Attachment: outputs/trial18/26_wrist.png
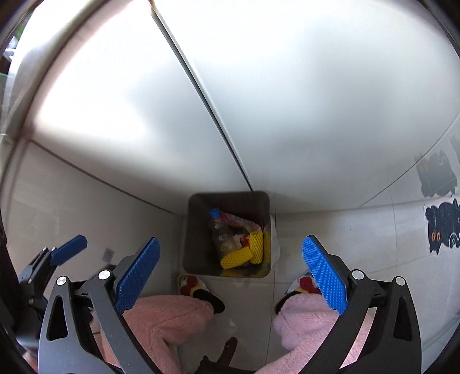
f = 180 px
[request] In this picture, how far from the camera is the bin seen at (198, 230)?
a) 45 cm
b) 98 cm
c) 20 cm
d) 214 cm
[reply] a
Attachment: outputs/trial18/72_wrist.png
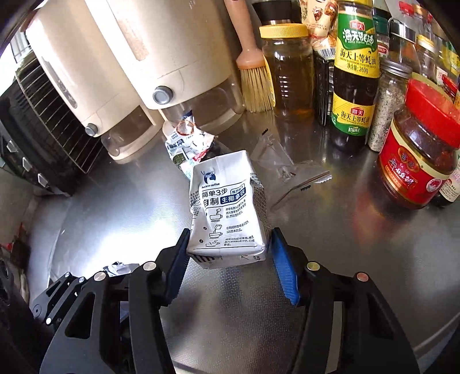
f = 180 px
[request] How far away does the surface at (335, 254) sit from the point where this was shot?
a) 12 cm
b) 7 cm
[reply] a
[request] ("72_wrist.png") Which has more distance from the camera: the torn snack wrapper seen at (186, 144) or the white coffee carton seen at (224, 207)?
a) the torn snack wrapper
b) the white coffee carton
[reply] a
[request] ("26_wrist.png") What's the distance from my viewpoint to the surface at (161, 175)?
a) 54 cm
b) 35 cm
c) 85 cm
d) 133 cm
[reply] b
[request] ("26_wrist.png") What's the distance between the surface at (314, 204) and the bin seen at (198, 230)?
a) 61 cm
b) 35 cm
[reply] b
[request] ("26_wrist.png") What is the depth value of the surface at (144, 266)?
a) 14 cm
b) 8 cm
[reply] b
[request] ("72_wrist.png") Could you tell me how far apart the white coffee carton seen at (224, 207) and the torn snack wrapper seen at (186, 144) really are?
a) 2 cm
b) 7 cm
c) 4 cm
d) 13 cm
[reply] d
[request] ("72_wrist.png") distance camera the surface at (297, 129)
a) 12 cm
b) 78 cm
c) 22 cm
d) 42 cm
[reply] c
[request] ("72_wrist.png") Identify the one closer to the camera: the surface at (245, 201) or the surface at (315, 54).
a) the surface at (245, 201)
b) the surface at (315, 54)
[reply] a
